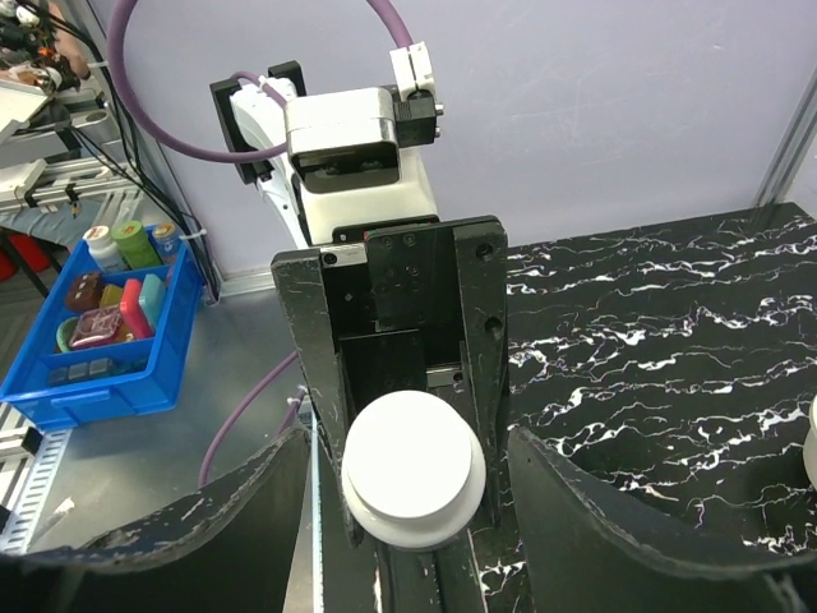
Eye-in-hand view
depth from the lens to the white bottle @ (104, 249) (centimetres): 69.9
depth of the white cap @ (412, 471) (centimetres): 14.9
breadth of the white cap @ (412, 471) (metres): 0.045
